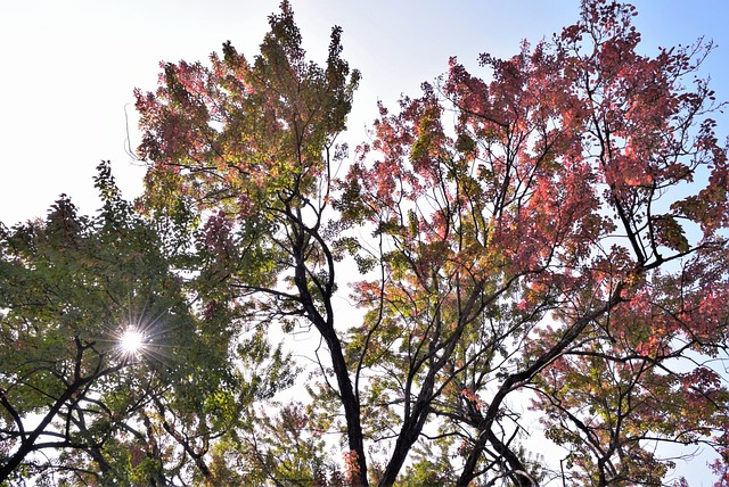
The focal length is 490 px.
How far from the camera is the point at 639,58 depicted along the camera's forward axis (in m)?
7.23

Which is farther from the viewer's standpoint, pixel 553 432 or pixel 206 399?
pixel 553 432

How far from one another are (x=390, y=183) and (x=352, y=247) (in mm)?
1520

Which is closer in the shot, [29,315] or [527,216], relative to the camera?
[29,315]

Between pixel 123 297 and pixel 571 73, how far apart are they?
7164 mm

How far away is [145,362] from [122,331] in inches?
22.8

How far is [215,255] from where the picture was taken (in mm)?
6797

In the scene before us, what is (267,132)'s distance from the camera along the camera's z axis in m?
8.55

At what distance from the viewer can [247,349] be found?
1121 cm

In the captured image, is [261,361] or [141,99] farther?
[261,361]

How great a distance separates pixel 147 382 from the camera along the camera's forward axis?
7.03m

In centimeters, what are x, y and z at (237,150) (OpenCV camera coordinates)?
(-223, -163, 865)

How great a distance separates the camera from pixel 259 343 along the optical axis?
11.4 metres

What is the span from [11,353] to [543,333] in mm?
11832

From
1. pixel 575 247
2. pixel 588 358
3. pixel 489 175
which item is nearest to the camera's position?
pixel 575 247

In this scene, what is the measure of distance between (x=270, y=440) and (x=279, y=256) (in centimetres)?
555

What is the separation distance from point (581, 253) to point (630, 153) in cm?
160

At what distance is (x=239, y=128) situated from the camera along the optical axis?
8.72 meters

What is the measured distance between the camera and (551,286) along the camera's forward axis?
831 centimetres

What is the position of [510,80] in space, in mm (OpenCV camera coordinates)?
(2550, -2848, 8578)

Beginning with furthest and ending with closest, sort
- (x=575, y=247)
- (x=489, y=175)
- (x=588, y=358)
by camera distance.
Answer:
(x=588, y=358)
(x=489, y=175)
(x=575, y=247)

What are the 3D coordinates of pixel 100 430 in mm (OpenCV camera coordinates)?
(-3805, 2704, 7105)

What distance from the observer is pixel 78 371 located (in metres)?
6.80
